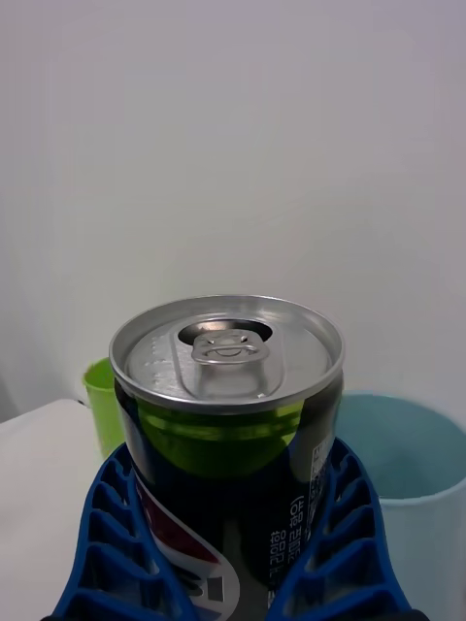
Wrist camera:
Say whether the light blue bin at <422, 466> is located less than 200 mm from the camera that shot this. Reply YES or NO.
NO
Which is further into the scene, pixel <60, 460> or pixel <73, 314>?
I'd go with pixel <73, 314>.
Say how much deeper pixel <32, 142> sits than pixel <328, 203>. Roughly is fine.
I'd say 380 mm.
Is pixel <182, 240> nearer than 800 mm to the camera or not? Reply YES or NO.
YES
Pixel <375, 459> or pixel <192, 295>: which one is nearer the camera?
Pixel <375, 459>, I think.
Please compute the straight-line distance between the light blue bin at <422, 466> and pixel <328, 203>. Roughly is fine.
My estimate is 281 mm.
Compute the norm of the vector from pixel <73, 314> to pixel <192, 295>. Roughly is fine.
It's about 417 mm.
